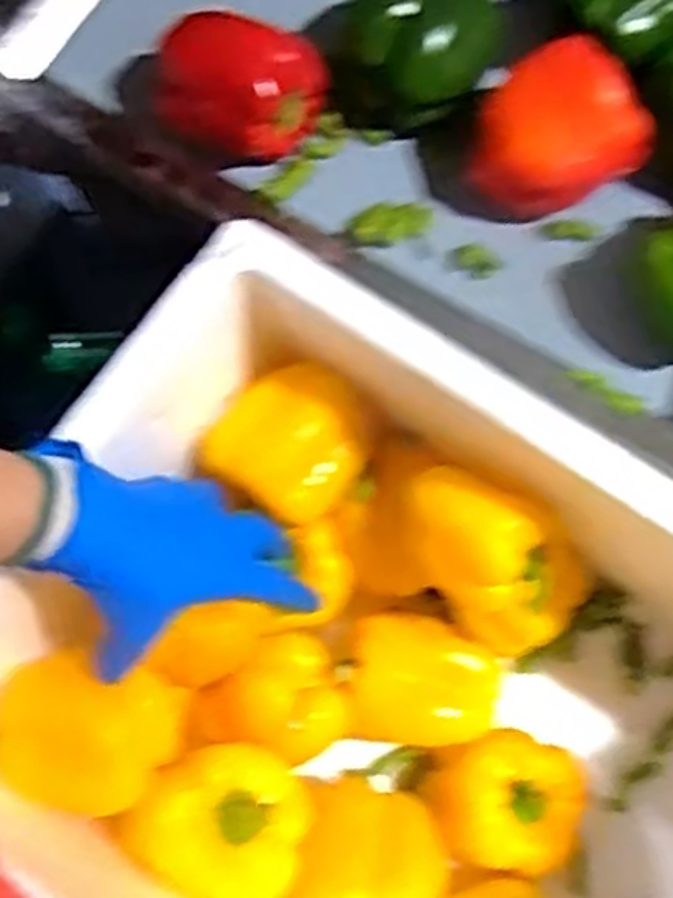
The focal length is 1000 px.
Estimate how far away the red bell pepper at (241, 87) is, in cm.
62.0
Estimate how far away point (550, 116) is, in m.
0.561
